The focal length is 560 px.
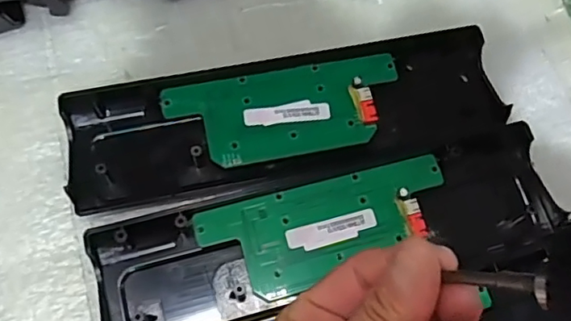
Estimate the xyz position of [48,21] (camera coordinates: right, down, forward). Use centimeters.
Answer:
(-14.8, -8.7, 34.9)

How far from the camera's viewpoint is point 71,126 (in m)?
0.31

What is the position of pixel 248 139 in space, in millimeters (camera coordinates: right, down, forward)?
(-21, -12, 316)

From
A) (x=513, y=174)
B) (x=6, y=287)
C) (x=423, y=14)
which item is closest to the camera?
(x=6, y=287)

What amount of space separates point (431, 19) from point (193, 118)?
165 millimetres

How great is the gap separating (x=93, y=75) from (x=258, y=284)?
6.25 inches

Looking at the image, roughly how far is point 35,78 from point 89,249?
4.67 inches

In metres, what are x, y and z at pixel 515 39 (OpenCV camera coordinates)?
(0.148, -0.078, 0.359)

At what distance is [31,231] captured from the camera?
0.991 ft

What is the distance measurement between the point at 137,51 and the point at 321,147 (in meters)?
0.13

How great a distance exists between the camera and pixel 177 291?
29.3cm

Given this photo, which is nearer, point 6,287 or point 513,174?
point 6,287

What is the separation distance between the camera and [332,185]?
31.0 centimetres

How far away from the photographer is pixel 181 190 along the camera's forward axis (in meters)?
0.31

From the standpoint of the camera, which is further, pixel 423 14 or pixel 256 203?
pixel 423 14

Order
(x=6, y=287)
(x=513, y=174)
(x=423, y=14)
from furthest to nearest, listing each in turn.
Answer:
(x=423, y=14)
(x=513, y=174)
(x=6, y=287)

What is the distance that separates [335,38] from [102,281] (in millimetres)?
196

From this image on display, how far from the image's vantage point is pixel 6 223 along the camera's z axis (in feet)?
0.99

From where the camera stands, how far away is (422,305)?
158 mm

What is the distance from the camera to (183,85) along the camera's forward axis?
1.070 ft

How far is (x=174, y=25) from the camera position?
0.35m

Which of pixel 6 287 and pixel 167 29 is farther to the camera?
pixel 167 29
